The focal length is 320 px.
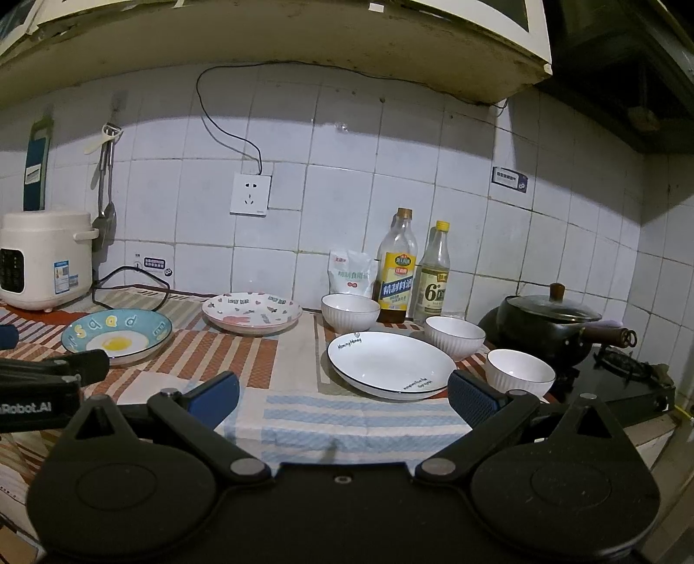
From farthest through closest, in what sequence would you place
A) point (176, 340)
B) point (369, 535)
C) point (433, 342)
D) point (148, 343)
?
point (433, 342) → point (176, 340) → point (148, 343) → point (369, 535)

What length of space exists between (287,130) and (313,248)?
0.288m

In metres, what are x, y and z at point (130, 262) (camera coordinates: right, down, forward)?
(-0.547, -0.101, 0.706)

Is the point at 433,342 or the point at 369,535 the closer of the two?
the point at 369,535

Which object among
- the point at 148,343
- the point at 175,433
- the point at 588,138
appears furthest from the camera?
the point at 588,138

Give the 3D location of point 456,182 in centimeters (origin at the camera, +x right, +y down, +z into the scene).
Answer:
(28.4, -29.5, 72.9)

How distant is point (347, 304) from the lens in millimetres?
693

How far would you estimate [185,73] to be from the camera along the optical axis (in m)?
0.581

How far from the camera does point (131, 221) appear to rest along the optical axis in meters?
0.676

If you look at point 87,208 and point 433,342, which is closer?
point 433,342

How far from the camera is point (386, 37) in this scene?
1.491 ft

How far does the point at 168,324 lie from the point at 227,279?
274 mm

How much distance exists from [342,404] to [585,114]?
1094mm

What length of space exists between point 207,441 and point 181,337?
0.515 metres

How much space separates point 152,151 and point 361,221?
0.555 m

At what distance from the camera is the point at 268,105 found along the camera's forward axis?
636 mm

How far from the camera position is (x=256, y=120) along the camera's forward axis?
2.116 feet

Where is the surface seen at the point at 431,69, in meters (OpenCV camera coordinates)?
(0.197, -0.509, 0.554)

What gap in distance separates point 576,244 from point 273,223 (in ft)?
2.949

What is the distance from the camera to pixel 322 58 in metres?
0.574

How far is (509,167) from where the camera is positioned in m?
0.725

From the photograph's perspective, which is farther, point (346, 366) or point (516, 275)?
point (516, 275)

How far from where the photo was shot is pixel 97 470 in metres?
0.044
